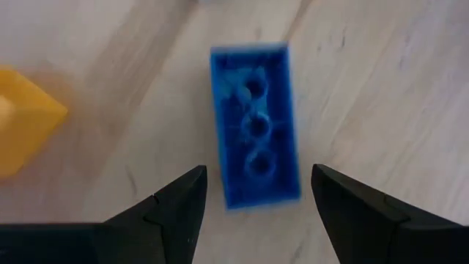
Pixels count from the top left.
sideways move to the yellow block located at column 22, row 125 = left by 0.089 m
distance camera to the yellow block located at column 22, row 125 = 0.086 m
wrist-cam vertical offset from the gripper axis to the yellow block located at column 22, row 125 = up by 0.028 m
